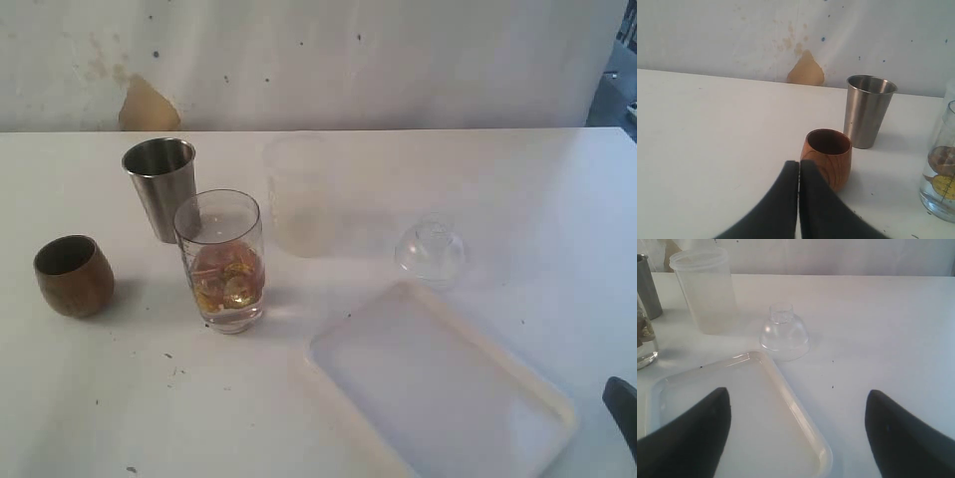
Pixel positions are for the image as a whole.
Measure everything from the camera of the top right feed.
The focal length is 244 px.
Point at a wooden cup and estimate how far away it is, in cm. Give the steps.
Location: (828, 157)
Edge pixels: (809, 133), (849, 172)
Size in the image = sqrt((849 - 809)**2 + (172 - 133)**2) = 56 px
Actual size ~ 7.9 cm
Depth = focal length * actual size / size in the image = 244 * 7.9 / 56 = 34.4 cm
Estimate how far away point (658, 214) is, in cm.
31.0
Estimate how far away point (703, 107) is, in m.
0.565
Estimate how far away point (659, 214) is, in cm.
31.1
